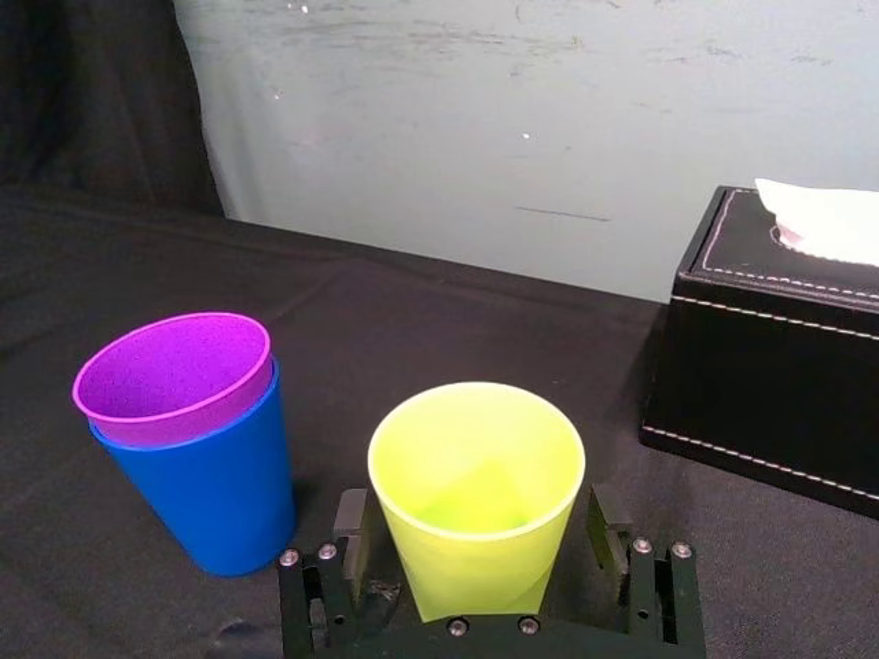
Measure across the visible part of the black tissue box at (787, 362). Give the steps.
Real size ≈ 10.1 cm
Edges: (751, 476), (820, 259)
Size in pixels = √((820 - 751)² + (476 - 259)²) = 228 px
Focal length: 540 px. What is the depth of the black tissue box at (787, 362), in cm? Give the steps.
Depth = focal length × real size / size in pixels = 540 × 10.1 / 228 = 23.9 cm
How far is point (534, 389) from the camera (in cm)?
31.3
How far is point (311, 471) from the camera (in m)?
0.267
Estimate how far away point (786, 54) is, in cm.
48.3
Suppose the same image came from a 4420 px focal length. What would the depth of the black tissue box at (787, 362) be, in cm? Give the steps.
Depth = focal length × real size / size in pixels = 4420 × 10.1 / 228 = 195.8 cm
